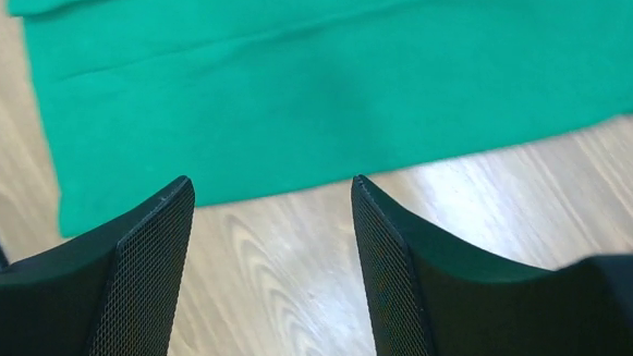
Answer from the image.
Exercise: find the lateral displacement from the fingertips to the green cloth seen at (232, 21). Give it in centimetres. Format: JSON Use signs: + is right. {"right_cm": -3.2}
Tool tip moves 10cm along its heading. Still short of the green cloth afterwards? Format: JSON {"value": true}
